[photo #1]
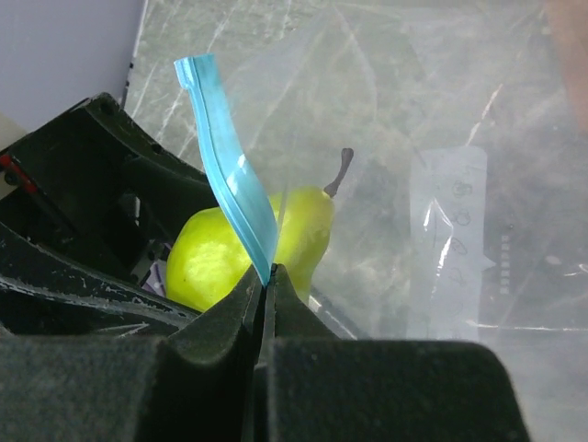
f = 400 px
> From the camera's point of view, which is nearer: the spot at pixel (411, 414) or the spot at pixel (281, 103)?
The spot at pixel (411, 414) is nearer the lens.
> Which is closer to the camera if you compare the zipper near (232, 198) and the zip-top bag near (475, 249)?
The zipper, I think.
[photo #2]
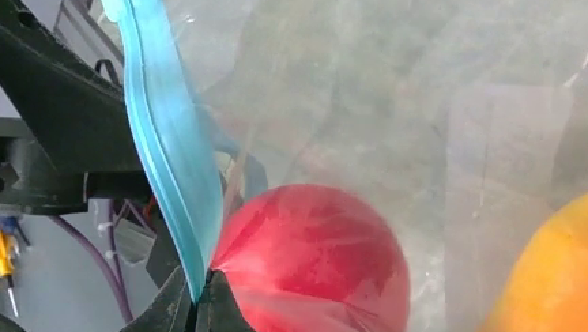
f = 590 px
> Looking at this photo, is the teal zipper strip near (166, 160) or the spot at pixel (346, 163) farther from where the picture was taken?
My answer is the spot at pixel (346, 163).
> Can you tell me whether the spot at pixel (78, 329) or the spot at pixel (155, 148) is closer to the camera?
The spot at pixel (155, 148) is the nearer one.
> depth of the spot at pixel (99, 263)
About 607 mm.
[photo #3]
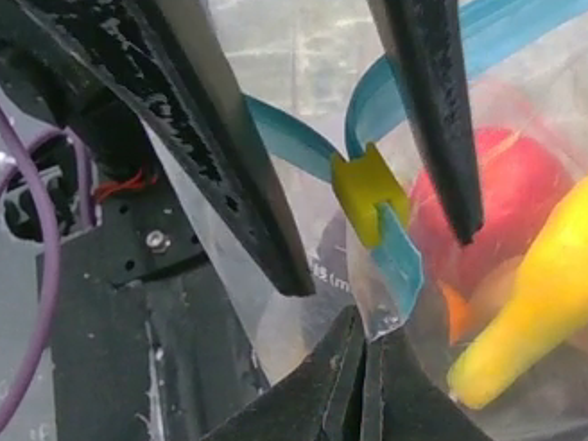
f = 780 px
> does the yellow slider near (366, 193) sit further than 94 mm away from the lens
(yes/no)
yes
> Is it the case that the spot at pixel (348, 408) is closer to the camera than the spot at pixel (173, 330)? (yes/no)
yes
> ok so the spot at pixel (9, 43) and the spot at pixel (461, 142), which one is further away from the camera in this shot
Looks like the spot at pixel (9, 43).
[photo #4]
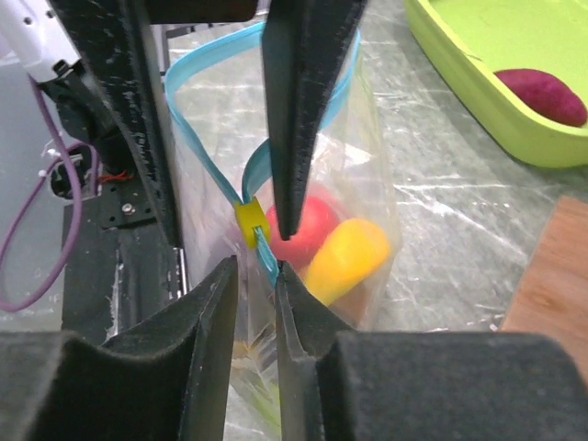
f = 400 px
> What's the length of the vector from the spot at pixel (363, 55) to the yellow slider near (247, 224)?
Roughly 452 mm.
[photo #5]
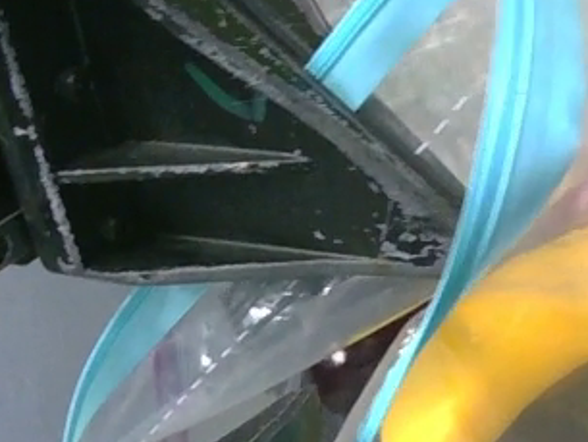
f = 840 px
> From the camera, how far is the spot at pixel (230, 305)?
Roughly 212 mm from the viewpoint.
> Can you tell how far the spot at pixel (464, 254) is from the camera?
About 150 mm from the camera.
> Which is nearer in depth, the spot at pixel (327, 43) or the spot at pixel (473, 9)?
The spot at pixel (327, 43), it seems.
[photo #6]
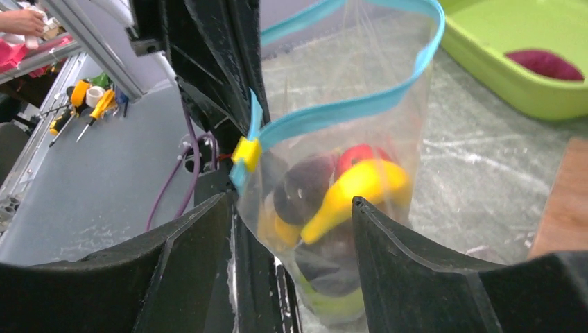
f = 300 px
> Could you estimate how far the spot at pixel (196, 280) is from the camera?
Approximately 108 mm.
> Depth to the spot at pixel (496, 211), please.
Looks like 340 mm.
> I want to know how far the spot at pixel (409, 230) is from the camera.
About 100 mm.
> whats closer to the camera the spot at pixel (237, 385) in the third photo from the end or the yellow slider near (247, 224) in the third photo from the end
That's the yellow slider near (247, 224) in the third photo from the end.
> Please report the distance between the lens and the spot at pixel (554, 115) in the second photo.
295 mm.
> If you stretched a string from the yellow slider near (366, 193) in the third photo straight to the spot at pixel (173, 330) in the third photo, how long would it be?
About 302 mm, straight-line.
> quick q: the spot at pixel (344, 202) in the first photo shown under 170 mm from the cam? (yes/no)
no
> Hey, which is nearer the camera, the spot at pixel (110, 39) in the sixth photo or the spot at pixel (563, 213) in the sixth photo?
The spot at pixel (563, 213) in the sixth photo, it seems.
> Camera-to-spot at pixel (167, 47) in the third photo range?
The spot at pixel (167, 47) in the third photo sits about 101 mm away.
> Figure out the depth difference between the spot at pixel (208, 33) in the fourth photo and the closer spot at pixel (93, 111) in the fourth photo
The spot at pixel (208, 33) in the fourth photo is 242 mm farther back.
